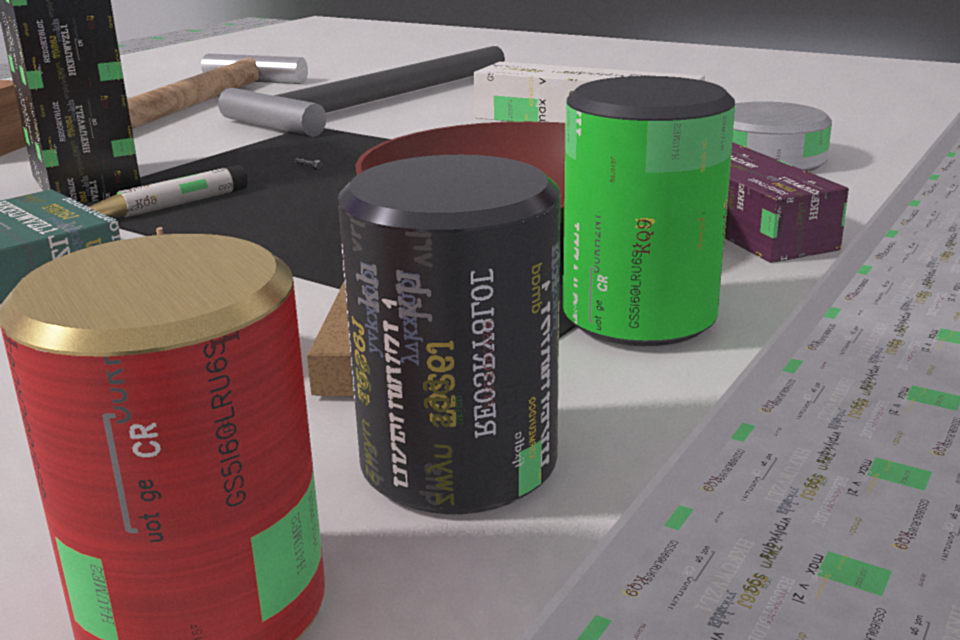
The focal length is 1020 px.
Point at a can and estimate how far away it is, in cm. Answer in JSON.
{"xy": [453, 328], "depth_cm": 32.0}
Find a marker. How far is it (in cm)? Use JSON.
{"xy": [174, 192], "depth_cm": 66.4}
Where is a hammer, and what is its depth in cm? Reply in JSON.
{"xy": [215, 83], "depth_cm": 97.4}
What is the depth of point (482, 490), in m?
0.35
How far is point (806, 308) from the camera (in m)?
0.52
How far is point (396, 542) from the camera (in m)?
0.34
